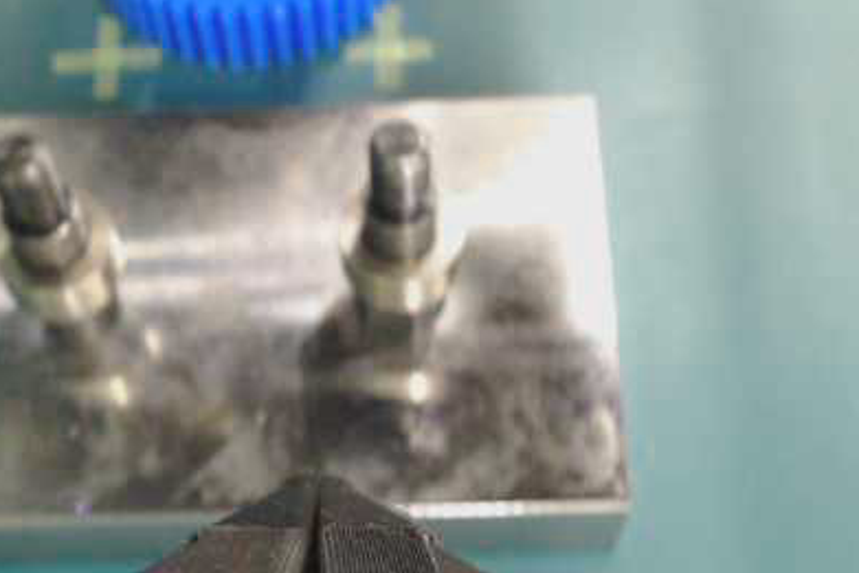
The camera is 28.2 centimeters above the table.
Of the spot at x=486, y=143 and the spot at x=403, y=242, the spot at x=403, y=242 is higher.
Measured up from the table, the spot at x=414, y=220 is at 6.1 centimeters.
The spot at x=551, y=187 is 2.2 centimeters above the table.
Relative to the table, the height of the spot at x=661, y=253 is 0.0 centimeters.
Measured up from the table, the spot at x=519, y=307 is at 2.2 centimeters.
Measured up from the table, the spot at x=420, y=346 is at 2.4 centimeters.
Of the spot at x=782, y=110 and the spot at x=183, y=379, the spot at x=183, y=379 is higher.
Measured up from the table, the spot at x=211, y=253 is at 2.3 centimeters.
